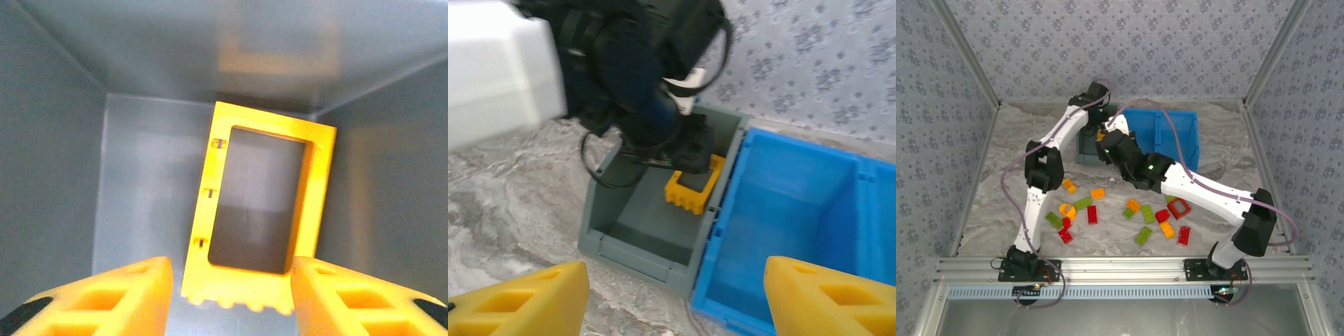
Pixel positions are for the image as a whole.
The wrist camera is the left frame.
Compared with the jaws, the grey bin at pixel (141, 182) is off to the left.
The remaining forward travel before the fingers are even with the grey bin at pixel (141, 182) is 7.1 cm.
